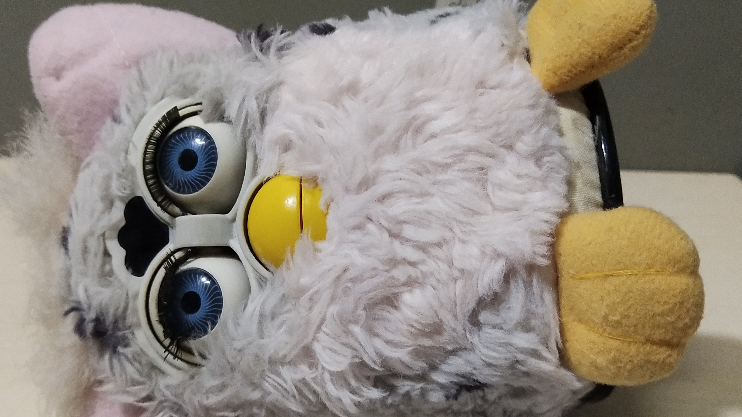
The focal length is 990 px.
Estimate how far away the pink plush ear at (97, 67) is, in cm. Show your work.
Edge pixels: (74, 151), (233, 31)
Actual size ≈ 4.7 cm
Size in the image = √((233 − 74)² + (151 − 31)²) = 199 px
Distance = focal length × actual size / size in the image = 990 × 4.7 / 199 = 23.4 cm
